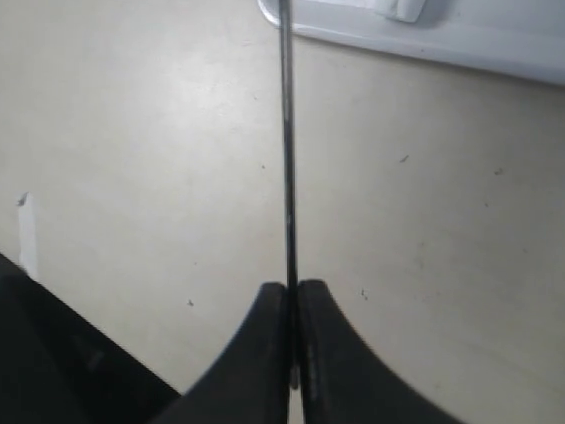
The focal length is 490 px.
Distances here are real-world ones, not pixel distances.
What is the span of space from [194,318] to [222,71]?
0.145 metres

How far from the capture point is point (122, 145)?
33.3 centimetres

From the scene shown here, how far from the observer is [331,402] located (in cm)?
7.0

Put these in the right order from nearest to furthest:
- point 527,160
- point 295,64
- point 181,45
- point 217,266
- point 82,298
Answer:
point 527,160 < point 295,64 < point 217,266 < point 181,45 < point 82,298

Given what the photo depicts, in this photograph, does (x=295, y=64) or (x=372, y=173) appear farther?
(x=295, y=64)

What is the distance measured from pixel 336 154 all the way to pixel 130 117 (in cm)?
15.9

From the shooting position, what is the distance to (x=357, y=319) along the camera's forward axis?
0.234 m

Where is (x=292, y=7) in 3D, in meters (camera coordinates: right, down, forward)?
(0.005, -0.110, 0.260)

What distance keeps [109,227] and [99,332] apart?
0.073 m

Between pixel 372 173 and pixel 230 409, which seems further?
pixel 372 173

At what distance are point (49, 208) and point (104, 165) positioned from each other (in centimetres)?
6.8

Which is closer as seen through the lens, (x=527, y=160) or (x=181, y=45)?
(x=527, y=160)

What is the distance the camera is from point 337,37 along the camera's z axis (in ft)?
0.782

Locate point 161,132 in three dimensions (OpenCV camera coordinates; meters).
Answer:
(-0.077, -0.051, 0.313)

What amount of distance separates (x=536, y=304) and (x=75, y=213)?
298 mm

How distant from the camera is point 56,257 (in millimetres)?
367

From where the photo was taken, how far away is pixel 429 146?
21.8cm

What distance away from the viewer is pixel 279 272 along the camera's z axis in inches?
10.21

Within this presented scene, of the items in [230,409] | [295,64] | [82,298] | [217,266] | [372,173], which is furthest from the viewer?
[82,298]

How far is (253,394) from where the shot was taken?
7.3 centimetres

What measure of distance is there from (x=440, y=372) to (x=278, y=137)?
13.8 centimetres

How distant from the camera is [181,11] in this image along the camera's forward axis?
31.0 cm

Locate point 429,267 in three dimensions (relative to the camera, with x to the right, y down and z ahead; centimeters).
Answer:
(6.4, 2.4, 21.6)
